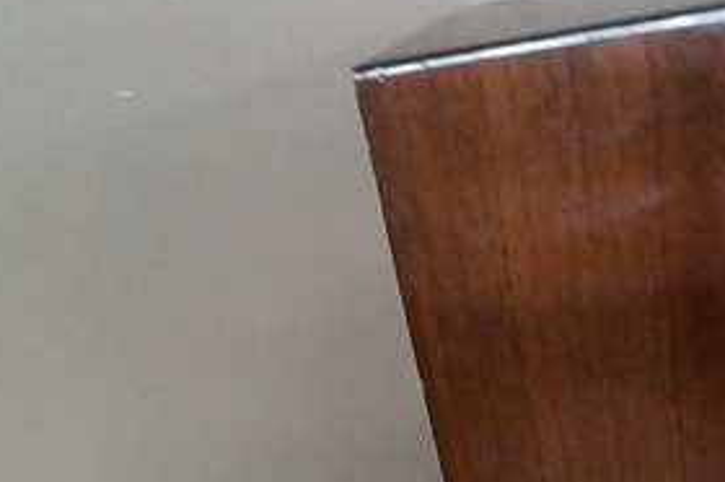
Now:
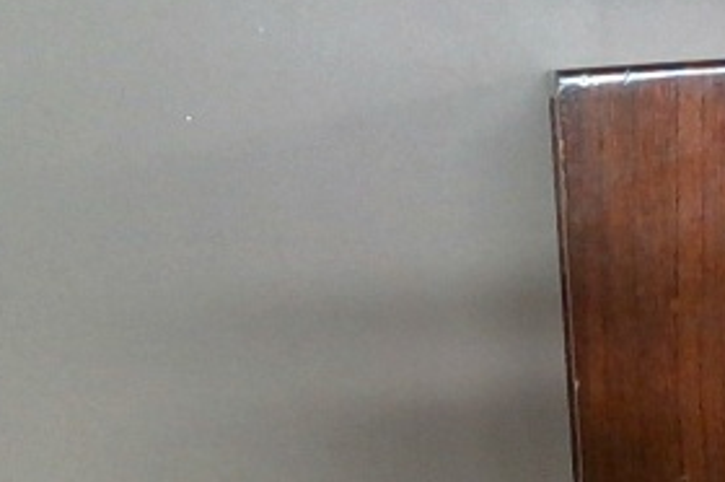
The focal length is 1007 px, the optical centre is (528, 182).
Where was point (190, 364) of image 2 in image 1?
[166, 326]
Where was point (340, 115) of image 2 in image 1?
[266, 75]
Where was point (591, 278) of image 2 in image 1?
[419, 279]
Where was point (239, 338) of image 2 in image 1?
[206, 299]
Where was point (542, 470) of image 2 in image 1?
hidden
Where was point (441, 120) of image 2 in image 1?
hidden
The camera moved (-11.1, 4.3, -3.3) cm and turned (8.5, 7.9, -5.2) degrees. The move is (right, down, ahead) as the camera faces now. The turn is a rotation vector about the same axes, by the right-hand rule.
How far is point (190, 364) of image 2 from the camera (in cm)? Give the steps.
Same point in image 1: (166, 326)
Lens distortion: small
With the camera's turn undone = (166, 326) rotated by (-8.5, -7.9, 5.2) degrees = (-35, 454)
Shift in x = -35 - 190 = -225 px
Pixels from centre = -35 - 528 = -563 px
Depth = (focal length × move right - pixels from centre × move ahead) / shift = (1007 × (-11.1) - (-563) × (-3.3)) / (-225) = (-11177.7 - 1857.9) / (-225) = -13035.6 / (-225) = 57.9 cm
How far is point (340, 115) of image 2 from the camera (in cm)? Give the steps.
Same point in image 1: (266, 75)
Lens distortion: small
With the camera's turn undone = (266, 75) rotated by (-8.5, -7.9, 5.2) degrees = (118, 193)
Shift in x = 118 - 340 = -222 px
Pixels from centre = 118 - 528 = -410 px
Depth = (focal length × move right - pixels from centre × move ahead) / shift = (1007 × (-11.1) - (-410) × (-3.3)) / (-222) = (-11177.7 - 1353) / (-222) = -12530.7 / (-222) = 56.4 cm
